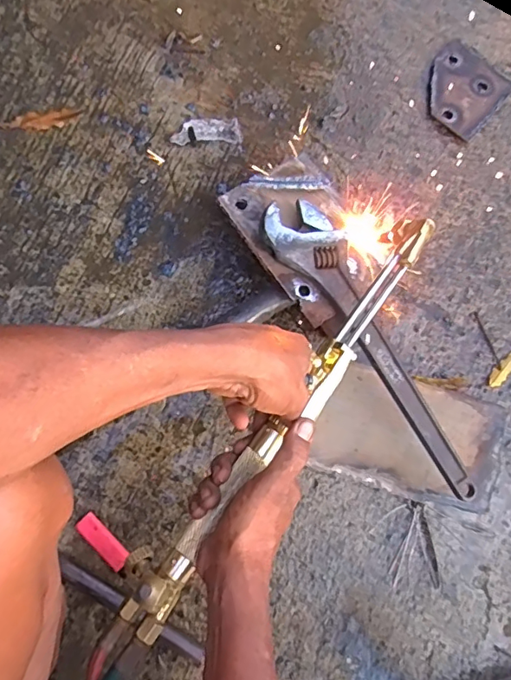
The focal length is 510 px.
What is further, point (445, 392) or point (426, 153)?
point (426, 153)

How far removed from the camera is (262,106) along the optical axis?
2.247 feet

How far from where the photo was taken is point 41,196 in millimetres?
645

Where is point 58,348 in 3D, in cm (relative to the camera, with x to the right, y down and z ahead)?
(-10.1, 0.4, 26.6)

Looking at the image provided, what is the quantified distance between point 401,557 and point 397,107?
572mm

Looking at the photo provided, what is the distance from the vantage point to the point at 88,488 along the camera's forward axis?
574 millimetres

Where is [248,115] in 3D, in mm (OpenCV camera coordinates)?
(-10, -299, 681)

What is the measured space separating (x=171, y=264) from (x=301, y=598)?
41.2 centimetres

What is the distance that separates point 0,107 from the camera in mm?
662

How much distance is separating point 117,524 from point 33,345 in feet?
1.214

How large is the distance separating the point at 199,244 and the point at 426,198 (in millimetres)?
303

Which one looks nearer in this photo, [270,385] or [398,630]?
[270,385]

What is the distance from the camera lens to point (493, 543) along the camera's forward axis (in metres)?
0.578

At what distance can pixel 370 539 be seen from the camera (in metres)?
0.580

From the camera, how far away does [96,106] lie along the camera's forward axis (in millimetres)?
675

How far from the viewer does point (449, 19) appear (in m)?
0.721

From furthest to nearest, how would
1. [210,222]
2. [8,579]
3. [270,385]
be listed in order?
[210,222]
[270,385]
[8,579]

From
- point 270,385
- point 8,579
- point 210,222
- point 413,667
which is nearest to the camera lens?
point 8,579

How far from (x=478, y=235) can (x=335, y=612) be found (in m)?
0.487

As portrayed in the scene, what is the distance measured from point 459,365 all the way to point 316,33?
0.494 metres

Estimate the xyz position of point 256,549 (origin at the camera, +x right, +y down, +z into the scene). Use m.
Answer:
(0.001, 0.158, 0.390)

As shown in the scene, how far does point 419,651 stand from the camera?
0.552m

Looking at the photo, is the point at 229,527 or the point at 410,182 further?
the point at 410,182
